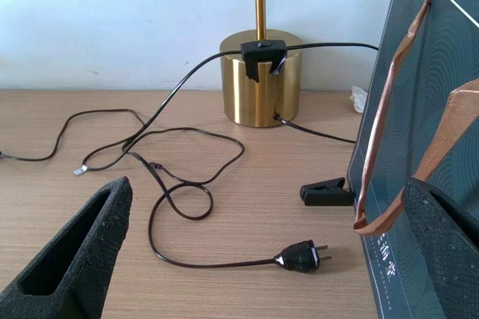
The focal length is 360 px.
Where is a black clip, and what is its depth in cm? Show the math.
Pixel: (327, 193)
Opposite edges: (300, 192), (352, 192)
Apparent size = 352 - 300 = 52 px
True size ≈ 6.3 cm
Depth = focal length * true size / apparent size = 360 * 6.3 / 52 = 43.6 cm
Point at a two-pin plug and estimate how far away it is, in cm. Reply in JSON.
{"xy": [299, 257], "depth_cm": 36.5}
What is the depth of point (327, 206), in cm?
43.8
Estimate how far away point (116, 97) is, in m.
0.62
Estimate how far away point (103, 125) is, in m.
0.57
